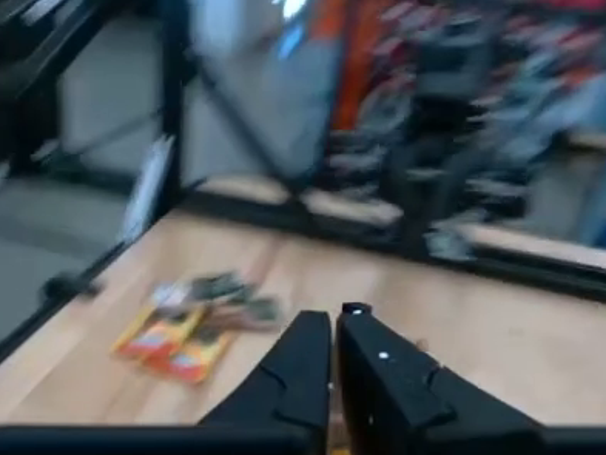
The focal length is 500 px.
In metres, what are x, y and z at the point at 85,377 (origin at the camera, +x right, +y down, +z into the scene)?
(-0.193, 0.132, 0.431)

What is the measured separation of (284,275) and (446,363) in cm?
21.8

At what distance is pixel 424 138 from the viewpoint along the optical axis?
1.583ft

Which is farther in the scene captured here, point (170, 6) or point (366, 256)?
point (366, 256)

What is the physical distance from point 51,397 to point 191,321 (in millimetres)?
145

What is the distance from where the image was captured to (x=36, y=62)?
0.70m

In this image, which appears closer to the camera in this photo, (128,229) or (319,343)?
(319,343)

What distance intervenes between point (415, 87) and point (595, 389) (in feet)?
1.17

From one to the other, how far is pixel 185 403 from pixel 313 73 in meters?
2.40

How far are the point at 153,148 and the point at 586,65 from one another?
193.4 cm

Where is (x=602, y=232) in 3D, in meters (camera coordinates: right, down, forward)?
(1.505, 0.025, 2.569)

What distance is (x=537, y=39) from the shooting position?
1993mm

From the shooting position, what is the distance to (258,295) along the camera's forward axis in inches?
22.84

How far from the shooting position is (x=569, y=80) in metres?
2.02

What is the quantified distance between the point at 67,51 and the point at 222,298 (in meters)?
0.46

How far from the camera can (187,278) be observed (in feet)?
1.91

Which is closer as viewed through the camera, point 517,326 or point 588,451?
point 588,451

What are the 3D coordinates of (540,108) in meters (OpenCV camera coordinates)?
(0.959, -0.480, 2.066)

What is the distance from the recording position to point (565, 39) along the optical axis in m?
1.97

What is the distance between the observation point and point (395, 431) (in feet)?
0.22

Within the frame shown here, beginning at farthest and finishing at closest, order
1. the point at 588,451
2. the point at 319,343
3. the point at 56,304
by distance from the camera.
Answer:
the point at 56,304 → the point at 319,343 → the point at 588,451

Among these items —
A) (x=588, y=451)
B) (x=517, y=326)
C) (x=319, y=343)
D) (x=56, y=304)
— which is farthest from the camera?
(x=517, y=326)

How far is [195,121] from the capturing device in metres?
0.69
